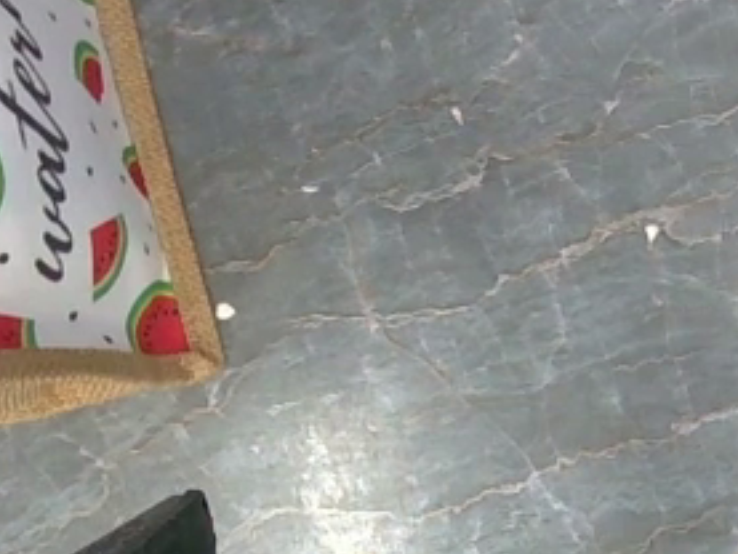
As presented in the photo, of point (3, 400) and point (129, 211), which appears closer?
point (3, 400)

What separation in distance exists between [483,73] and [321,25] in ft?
0.20

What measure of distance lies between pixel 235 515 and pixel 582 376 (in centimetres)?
14.0

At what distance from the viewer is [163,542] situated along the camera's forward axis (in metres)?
0.13

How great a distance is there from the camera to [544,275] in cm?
36.1

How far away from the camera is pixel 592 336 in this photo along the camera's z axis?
35.5 centimetres

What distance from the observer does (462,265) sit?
0.37 m

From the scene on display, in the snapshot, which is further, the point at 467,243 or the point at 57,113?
the point at 467,243

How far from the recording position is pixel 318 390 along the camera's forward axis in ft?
1.26

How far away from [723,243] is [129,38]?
0.23m

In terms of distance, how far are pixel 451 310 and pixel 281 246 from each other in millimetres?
67

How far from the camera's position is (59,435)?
41.3cm

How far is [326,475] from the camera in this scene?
38.2cm

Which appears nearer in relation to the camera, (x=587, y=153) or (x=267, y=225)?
(x=587, y=153)

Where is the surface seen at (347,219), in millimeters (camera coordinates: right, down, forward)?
(-7, -20, 382)

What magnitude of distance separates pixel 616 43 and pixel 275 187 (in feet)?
0.43

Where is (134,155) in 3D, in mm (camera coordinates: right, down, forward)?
(-83, -42, 396)

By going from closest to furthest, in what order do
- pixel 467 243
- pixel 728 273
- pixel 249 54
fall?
pixel 728 273
pixel 467 243
pixel 249 54

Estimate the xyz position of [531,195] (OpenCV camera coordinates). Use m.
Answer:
(0.057, -0.028, 0.363)

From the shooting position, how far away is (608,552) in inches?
13.80

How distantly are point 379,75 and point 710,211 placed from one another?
0.12 m

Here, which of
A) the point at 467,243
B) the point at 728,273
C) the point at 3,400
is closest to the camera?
the point at 3,400

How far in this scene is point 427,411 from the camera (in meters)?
0.37
